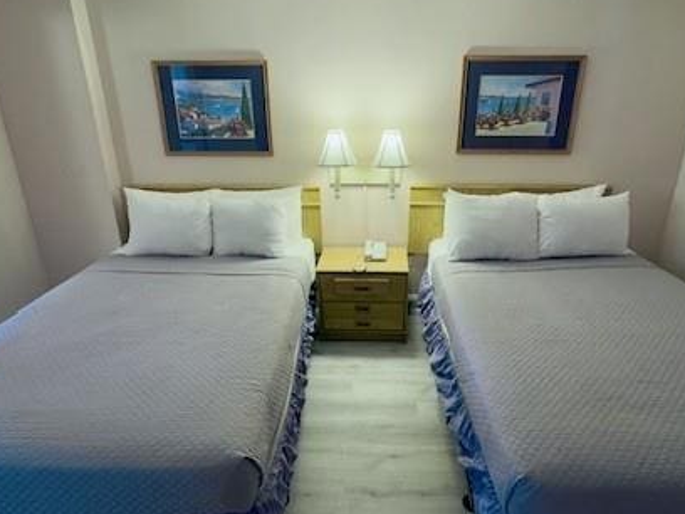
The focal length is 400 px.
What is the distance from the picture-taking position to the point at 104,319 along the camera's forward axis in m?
1.72

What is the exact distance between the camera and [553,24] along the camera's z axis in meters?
2.22

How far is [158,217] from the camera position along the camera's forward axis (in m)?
2.37

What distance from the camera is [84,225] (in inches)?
106

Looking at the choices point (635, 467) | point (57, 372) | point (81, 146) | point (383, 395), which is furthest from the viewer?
point (81, 146)

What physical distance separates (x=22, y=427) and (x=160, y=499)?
1.51ft

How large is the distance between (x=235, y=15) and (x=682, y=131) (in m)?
2.79

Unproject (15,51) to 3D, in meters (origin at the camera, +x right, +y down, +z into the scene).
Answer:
(-1.88, -1.19, 2.32)

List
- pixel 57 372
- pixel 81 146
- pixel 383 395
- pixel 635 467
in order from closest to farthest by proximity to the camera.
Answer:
pixel 635 467
pixel 57 372
pixel 383 395
pixel 81 146

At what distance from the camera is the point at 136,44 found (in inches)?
94.5

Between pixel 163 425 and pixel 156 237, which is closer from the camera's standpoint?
pixel 163 425

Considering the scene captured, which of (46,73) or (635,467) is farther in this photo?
(46,73)

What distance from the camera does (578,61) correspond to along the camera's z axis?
7.38 feet

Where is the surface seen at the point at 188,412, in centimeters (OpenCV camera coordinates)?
(-46, 46, 122)

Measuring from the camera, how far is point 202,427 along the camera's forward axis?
1.17m

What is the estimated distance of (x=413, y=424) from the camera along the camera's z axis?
1.92 metres

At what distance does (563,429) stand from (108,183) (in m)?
2.73

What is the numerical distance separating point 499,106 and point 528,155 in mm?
367

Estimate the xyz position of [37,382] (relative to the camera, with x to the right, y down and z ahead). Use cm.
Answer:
(-100, 41, 136)

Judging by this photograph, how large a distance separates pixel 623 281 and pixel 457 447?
3.84 feet

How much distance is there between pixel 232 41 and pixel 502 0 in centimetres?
159

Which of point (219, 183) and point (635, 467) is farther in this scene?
point (219, 183)

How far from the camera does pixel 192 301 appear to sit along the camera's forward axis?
1857 millimetres
